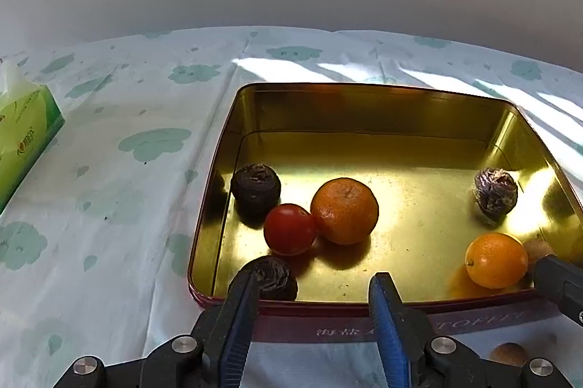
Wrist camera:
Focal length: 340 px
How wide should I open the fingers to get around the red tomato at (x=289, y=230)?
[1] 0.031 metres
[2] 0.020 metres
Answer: [1]
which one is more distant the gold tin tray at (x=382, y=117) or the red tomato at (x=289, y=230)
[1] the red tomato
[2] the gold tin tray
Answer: [2]
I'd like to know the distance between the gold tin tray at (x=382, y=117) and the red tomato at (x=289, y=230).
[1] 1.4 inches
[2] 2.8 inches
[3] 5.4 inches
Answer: [3]
